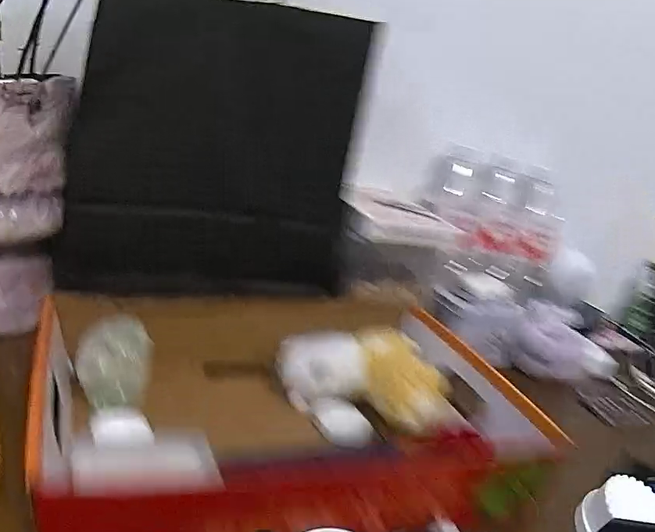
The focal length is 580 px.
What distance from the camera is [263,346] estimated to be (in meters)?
0.485

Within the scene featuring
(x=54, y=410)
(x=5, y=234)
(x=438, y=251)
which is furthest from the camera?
(x=438, y=251)

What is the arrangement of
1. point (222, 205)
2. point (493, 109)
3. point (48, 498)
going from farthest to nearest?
point (493, 109)
point (222, 205)
point (48, 498)

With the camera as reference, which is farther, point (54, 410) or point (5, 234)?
point (5, 234)

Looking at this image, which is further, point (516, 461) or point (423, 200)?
point (423, 200)

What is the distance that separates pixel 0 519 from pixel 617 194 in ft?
2.650

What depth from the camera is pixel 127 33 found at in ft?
1.447

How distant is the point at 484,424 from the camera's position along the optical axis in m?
0.412

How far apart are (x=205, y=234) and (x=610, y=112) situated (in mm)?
553

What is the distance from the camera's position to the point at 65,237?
1.553 feet

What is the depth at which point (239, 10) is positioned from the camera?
46.1cm

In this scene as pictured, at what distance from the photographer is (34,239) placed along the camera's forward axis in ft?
1.529

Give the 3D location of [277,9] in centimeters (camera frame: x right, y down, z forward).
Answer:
(-4.2, -22.5, 46.7)

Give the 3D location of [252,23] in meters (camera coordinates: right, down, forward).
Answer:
(-0.062, -0.211, 0.465)

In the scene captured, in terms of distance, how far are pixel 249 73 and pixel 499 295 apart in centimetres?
34.3

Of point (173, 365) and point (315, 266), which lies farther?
point (315, 266)

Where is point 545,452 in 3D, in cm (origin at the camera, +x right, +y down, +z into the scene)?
(13.9, 11.2, 33.4)

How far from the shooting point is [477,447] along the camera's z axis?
1.287ft

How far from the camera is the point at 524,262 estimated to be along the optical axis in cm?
69.0

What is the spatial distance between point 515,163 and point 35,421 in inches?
23.81

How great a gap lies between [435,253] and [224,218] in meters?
0.202

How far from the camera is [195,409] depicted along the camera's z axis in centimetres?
41.7

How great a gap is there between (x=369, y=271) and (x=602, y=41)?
17.94 inches
